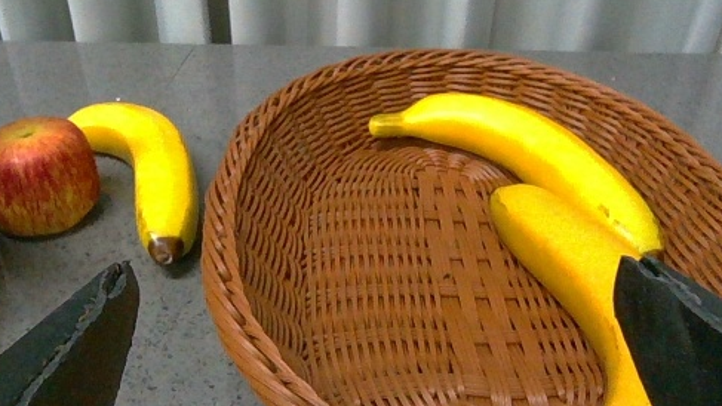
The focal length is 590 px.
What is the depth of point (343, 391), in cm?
24.9
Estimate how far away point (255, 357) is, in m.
0.196
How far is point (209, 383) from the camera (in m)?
0.265
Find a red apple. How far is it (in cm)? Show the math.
Position in the image: (34, 165)
Edge pixels: (22, 119), (50, 234)
Apparent size = √((50 - 22)² + (234 - 119)²) = 118 px
Physical size ≈ 7.2 cm
Distance from the camera = focal length · physical size / apparent size = 590 · 7.2 / 118 = 36.0 cm
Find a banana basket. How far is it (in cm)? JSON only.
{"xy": [377, 316], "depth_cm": 28.5}
